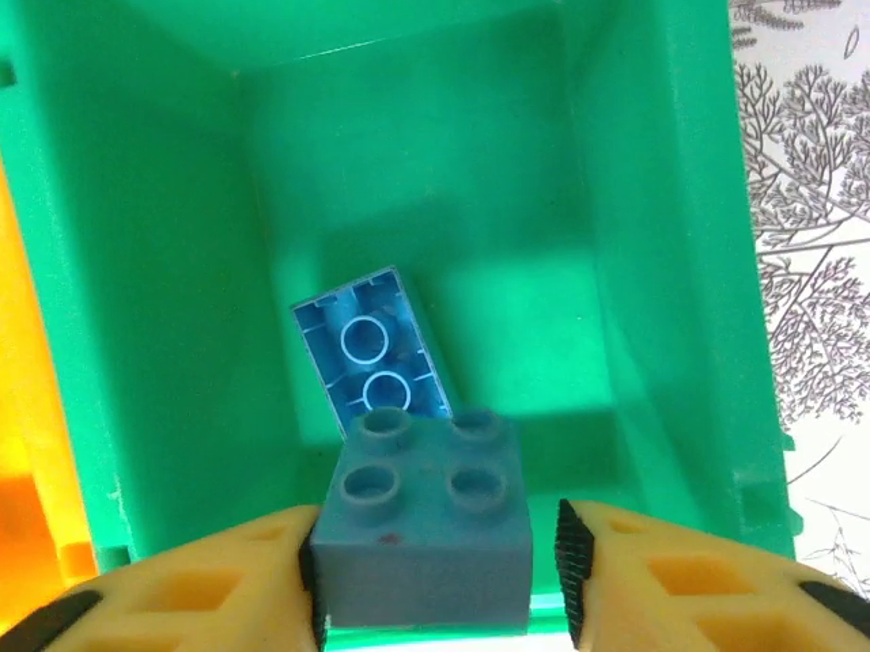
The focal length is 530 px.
Is the orange bin @ column 41, row 573 to the left of the tool center point of the end effector?
Answer: Yes
Would a robot that picked up the small blue brick @ column 422, row 539 and carried it to the green plastic bin @ column 219, row 159 need to move it farther from the camera or closer to the camera?
Answer: Farther
If the gripper has to avoid the orange bin @ column 41, row 573, which way should it move vertically in the image, up or down?
Answer: Up
If the robot picked up the small blue brick @ column 422, row 539 and carried it to the orange bin @ column 41, row 573, would that object end up farther from the camera or closer to it than where it started?
Answer: Farther
Say right or left: which way should the green plastic bin @ column 219, row 159 move to be centred horizontally in this photo?
Answer: Right
Up or down in the image: which way must the orange bin @ column 41, row 573 move to reach the green plastic bin @ column 219, row 159?
Answer: Up
